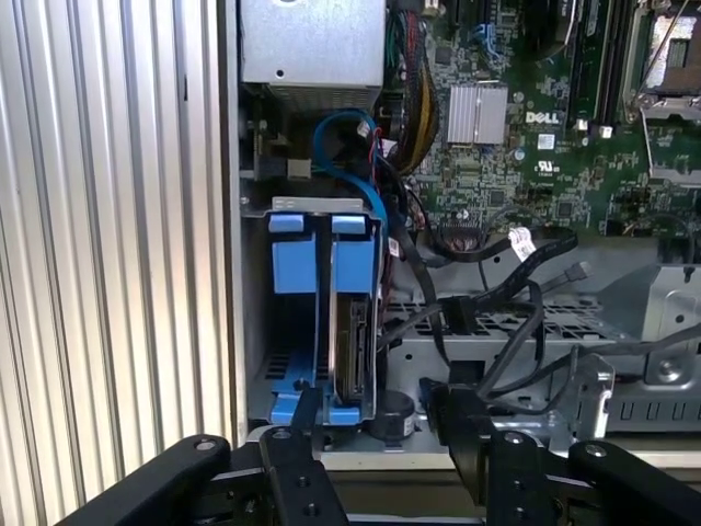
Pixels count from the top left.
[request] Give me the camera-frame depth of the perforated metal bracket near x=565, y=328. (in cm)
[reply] approx. 31.7 cm
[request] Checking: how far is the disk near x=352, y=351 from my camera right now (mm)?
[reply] approx. 234 mm
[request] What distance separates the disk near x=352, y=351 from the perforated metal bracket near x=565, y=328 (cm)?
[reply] approx. 17.8 cm
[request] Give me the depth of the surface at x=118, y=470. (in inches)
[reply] approx. 16.5 in
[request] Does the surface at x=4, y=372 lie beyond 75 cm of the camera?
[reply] nope
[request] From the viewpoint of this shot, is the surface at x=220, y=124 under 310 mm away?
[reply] yep
